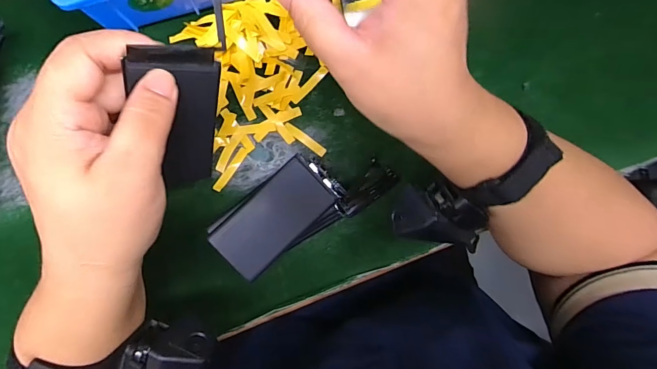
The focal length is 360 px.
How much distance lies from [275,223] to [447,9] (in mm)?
167

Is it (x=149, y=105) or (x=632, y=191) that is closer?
(x=149, y=105)

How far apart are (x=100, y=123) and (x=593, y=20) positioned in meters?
0.394

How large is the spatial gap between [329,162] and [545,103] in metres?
0.201

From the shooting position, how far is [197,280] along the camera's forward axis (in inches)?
10.86

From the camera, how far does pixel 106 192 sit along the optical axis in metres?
0.149

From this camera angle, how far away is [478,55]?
1.059ft

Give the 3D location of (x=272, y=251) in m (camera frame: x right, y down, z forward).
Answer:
(-0.038, 0.046, 0.248)

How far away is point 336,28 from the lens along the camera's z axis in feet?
0.523

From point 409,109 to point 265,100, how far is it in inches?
5.87

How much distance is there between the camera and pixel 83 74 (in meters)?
0.151

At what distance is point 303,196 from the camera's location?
252 millimetres

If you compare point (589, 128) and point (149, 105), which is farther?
point (589, 128)

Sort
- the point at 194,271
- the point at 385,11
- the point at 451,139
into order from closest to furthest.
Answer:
the point at 385,11 → the point at 451,139 → the point at 194,271

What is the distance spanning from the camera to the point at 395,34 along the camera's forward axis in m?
0.149

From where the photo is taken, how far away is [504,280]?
43.5 centimetres

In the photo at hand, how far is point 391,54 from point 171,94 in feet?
0.343

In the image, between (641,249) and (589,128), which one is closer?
(641,249)

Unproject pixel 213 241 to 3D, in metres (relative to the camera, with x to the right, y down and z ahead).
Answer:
(-0.077, 0.038, 0.243)

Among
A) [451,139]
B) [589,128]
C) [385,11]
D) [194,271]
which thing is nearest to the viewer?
[385,11]

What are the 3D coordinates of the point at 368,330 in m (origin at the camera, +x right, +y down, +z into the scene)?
(0.030, 0.109, 0.269)

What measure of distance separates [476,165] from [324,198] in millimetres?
103

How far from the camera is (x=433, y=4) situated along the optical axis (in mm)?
141
